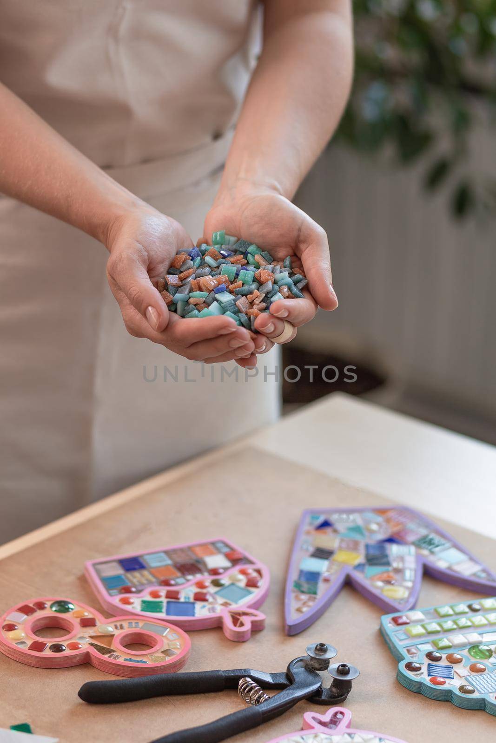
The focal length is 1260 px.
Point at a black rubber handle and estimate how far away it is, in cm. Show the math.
Pixel: (152, 687)
Opposite edges: (79, 694), (224, 680)
Apparent span = √((224 - 79)² + (694 - 680)²) = 146 px
Physical span ≈ 10.4 cm
Distance from the camera = focal length · physical span / apparent span = 1260 · 10.4 / 146 = 89.8 cm
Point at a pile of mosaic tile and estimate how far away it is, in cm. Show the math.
Pixel: (228, 280)
Opposite edges: (158, 282), (306, 278)
Apparent span = √((306 - 158)² + (282 - 278)²) = 148 px
Physical span ≈ 11.6 cm
Distance from the camera = focal length · physical span / apparent span = 1260 · 11.6 / 148 = 98.8 cm
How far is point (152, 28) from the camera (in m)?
1.104
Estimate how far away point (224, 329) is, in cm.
90.4
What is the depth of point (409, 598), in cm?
101.3
